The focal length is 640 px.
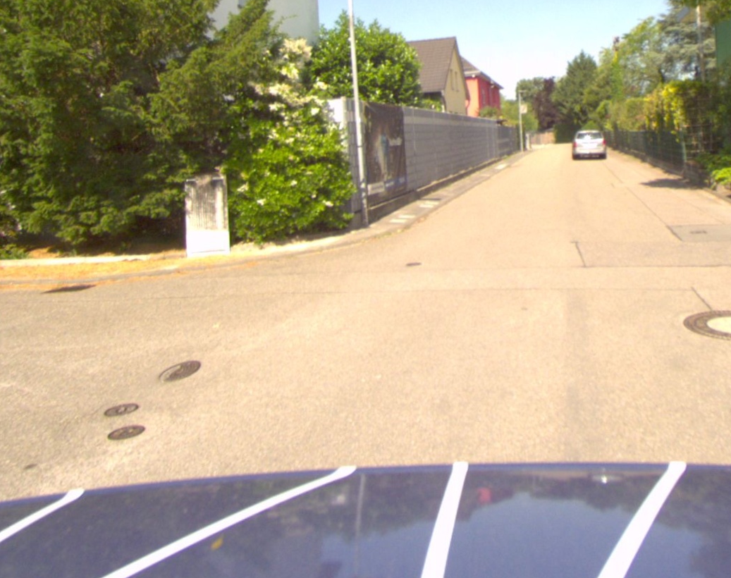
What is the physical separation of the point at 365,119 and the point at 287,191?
2.84m

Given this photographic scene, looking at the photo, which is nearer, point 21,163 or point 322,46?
point 21,163

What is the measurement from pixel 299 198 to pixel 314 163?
2.01 feet

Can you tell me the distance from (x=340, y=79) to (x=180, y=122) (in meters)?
10.5

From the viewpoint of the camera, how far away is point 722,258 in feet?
21.9

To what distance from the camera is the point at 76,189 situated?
1026cm

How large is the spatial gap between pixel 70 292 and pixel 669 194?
1057 centimetres

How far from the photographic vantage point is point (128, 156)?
11590 mm

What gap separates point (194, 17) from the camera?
29.3 feet

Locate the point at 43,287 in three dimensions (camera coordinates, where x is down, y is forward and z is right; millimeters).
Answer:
(-123, 9531, -4196)

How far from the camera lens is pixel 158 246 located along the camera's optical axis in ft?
36.1

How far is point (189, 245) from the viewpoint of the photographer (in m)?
10.0

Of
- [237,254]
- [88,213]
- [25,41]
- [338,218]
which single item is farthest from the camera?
[338,218]

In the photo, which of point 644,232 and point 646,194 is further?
point 646,194

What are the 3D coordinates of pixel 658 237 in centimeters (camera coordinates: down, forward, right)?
(-63, 806, 387)

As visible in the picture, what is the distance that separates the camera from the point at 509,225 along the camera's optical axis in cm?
975

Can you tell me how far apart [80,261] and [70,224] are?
0.89 meters

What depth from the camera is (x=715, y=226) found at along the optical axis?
28.3ft

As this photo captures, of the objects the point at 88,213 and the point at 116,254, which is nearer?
the point at 88,213

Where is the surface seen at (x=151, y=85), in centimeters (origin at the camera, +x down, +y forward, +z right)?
(-315, 1007, -326)

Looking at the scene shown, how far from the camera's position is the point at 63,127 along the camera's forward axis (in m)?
8.69

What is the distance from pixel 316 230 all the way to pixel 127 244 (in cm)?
296

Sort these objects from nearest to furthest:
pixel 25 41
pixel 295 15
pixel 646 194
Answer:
pixel 25 41 → pixel 646 194 → pixel 295 15
